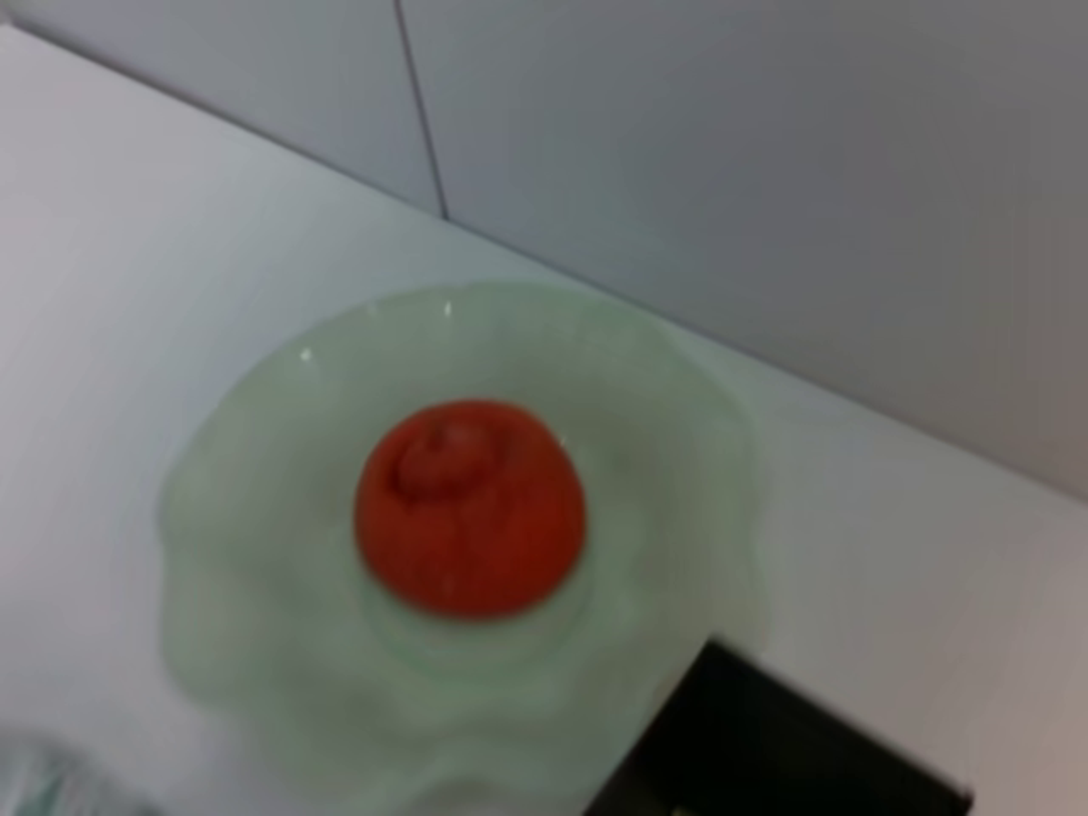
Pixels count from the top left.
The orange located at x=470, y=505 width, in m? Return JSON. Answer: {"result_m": 0.085}
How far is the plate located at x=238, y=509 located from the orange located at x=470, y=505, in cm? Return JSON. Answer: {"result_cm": 9.1}
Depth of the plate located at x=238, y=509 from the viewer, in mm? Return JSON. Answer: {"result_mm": 386}
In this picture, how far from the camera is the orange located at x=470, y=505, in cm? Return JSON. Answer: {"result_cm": 36.3}
